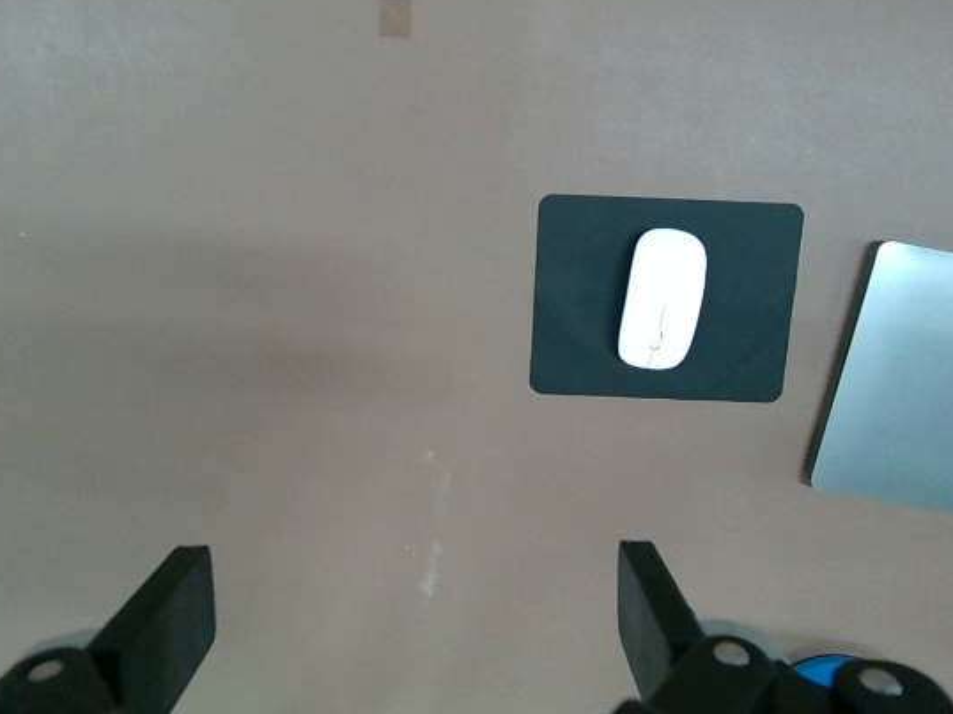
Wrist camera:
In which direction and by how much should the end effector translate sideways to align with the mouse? right 169 millimetres
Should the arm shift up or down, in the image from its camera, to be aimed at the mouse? up
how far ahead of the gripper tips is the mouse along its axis 378 millimetres
